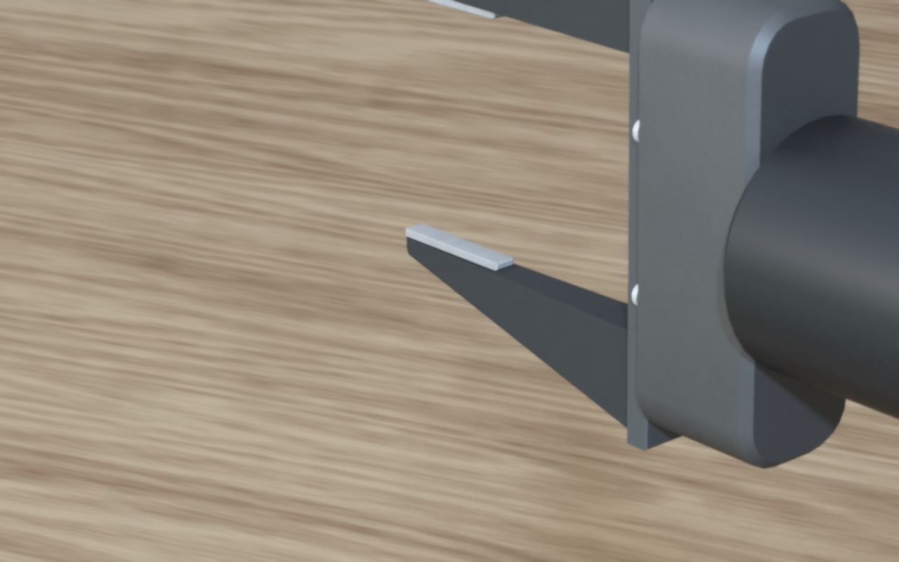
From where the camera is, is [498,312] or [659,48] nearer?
[659,48]

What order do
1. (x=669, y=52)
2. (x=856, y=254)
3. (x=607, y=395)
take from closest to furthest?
(x=856, y=254) < (x=669, y=52) < (x=607, y=395)

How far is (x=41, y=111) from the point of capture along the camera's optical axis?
2091 mm

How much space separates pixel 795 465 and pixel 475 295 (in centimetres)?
118.8

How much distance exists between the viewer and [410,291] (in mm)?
1891

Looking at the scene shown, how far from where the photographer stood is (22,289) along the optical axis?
1.941m

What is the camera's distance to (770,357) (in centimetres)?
47.7

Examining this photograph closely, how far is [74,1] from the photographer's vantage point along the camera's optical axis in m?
2.193

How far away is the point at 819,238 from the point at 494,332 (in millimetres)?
1396

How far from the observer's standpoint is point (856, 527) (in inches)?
66.33

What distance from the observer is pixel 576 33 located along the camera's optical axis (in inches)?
20.50

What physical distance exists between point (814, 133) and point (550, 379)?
4.401 ft

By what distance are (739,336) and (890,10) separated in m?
1.624

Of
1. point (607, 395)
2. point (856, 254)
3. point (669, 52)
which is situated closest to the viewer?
point (856, 254)

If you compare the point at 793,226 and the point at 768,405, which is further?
the point at 768,405

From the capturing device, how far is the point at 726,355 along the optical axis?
49.3cm

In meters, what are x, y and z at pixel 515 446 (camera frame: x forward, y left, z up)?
(1.770, -0.045, -0.113)

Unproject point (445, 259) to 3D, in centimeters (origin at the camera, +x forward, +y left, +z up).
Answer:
(57.5, 0.1, 0.5)

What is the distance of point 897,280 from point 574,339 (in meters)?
0.114

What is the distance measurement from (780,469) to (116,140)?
24.87 inches

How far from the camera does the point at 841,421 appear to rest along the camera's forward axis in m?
1.752

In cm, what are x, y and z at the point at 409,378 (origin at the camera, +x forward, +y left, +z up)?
(182.8, 2.8, -6.9)

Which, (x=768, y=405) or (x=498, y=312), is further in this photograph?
(x=498, y=312)
